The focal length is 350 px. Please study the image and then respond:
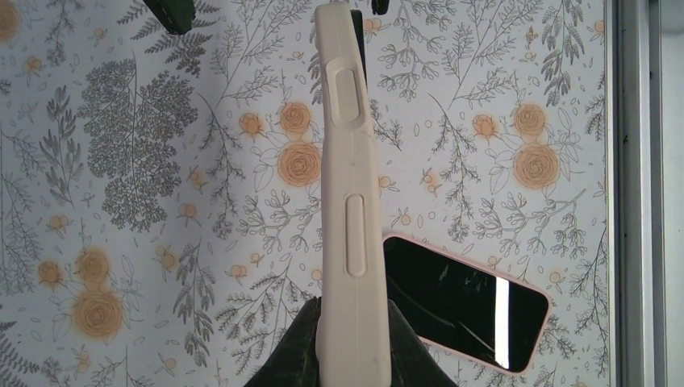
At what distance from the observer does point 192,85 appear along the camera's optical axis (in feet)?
1.007

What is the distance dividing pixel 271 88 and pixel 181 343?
23.5 cm

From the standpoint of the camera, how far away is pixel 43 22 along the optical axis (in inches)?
12.28

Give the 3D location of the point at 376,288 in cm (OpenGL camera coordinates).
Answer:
(0.6, -1.9, -6.8)

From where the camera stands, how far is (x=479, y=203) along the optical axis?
298 millimetres

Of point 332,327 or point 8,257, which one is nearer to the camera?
point 332,327

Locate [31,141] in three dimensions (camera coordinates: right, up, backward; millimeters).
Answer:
(-279, 46, -308)

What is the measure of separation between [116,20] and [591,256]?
0.466 meters

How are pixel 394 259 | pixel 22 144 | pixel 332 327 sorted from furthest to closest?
1. pixel 22 144
2. pixel 394 259
3. pixel 332 327

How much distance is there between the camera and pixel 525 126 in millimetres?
300

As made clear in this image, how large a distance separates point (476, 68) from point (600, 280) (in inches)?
8.27

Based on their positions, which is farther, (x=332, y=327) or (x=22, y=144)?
(x=22, y=144)

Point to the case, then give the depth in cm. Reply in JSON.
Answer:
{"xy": [352, 185], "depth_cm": 7.6}

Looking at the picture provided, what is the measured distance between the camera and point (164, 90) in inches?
12.10

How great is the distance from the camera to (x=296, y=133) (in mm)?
304

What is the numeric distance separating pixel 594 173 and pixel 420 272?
17.4cm

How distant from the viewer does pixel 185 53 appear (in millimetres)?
308

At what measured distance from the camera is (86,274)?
0.995 ft
